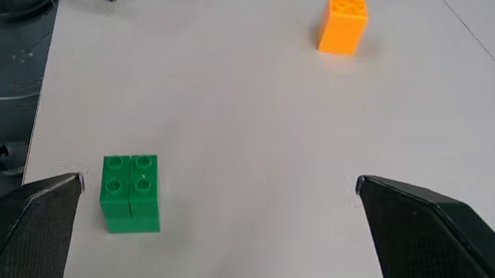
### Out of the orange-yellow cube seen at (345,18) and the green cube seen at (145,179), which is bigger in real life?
the orange-yellow cube

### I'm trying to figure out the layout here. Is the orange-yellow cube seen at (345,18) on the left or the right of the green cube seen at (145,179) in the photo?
right

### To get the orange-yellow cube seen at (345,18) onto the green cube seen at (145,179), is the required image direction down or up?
down

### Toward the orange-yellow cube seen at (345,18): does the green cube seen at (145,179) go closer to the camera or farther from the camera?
farther

